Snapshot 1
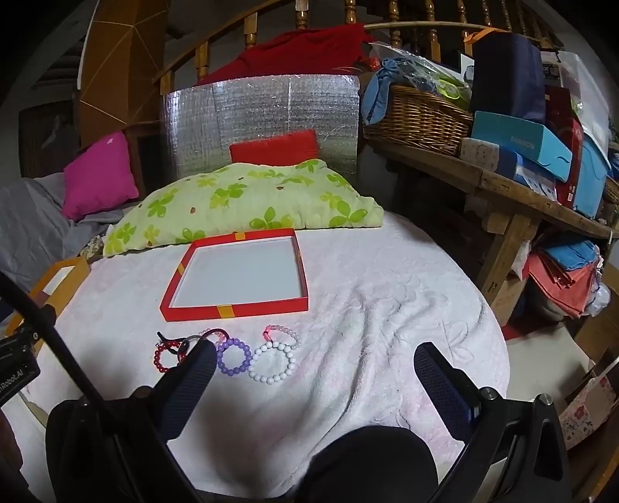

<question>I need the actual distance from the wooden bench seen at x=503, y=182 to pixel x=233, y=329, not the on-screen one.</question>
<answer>Roughly 24.2 inches.</answer>
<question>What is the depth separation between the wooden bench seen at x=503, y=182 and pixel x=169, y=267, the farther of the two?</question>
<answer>Roughly 5.8 inches.</answer>
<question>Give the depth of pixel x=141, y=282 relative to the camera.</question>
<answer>Roughly 18.2 inches.</answer>
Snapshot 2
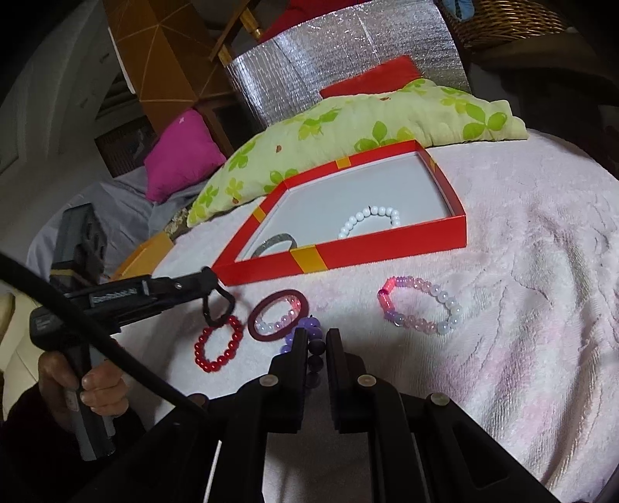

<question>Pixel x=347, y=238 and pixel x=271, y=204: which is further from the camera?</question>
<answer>Pixel x=271, y=204.</answer>
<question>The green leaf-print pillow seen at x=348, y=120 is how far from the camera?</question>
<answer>Roughly 15.8 inches.</answer>
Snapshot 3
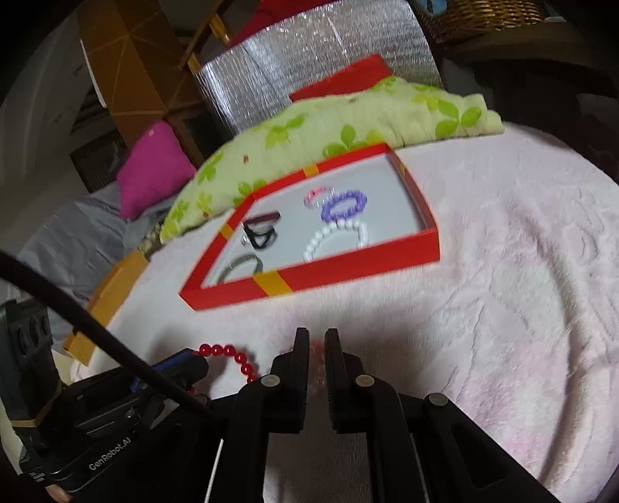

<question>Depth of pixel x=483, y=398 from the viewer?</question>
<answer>Roughly 3.3 inches.</answer>
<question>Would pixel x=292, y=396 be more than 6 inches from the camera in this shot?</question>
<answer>Nope.</answer>
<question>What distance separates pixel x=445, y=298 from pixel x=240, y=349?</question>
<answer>Roughly 6.3 inches.</answer>
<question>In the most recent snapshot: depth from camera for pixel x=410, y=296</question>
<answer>Roughly 6.0 inches.</answer>
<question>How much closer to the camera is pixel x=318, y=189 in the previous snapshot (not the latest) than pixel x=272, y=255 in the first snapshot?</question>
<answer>5.9 inches.</answer>
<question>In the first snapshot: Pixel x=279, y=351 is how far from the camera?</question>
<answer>Roughly 12.9 inches.</answer>
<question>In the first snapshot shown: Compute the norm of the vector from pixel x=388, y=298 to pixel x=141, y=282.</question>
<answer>Roughly 21.9 inches.</answer>
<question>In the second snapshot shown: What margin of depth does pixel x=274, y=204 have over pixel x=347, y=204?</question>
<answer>Roughly 4.4 inches.</answer>
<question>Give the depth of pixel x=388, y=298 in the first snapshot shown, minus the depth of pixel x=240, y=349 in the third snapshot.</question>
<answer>9.6 inches.</answer>
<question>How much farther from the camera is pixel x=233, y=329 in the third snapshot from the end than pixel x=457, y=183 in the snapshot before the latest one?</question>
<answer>4.6 inches.</answer>
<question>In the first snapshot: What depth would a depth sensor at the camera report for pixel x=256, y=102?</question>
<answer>Roughly 35.0 inches.</answer>
